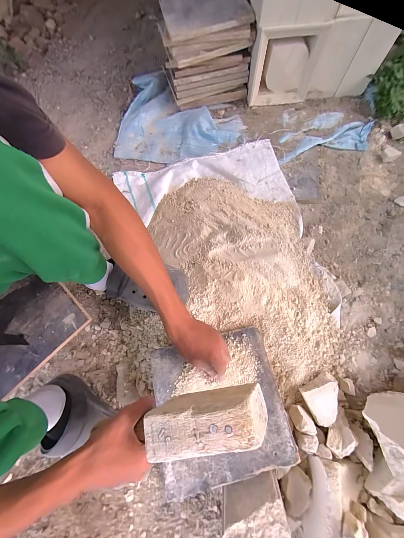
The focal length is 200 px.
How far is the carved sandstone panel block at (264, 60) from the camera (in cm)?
70.4
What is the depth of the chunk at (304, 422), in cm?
41.0
